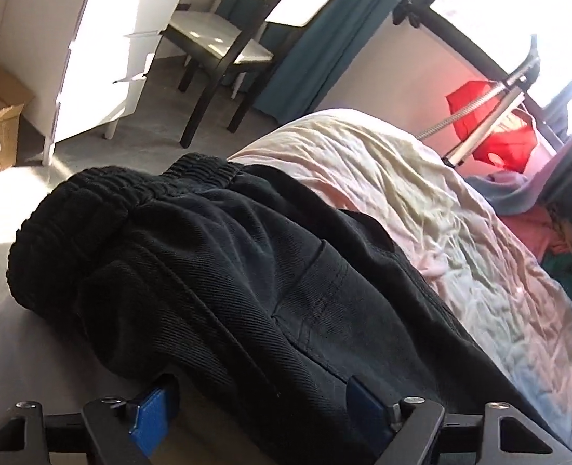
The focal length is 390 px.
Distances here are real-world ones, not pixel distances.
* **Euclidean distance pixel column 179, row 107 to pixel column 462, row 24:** 1.45 m.
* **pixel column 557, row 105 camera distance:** 1.56 m.
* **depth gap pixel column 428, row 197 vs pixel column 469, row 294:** 0.10 m.
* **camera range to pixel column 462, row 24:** 1.64 m.
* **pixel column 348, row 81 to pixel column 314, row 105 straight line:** 0.22 m.
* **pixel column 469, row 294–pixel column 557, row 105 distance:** 1.66 m.
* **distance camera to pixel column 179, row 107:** 1.70 m.
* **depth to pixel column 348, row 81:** 1.89 m.
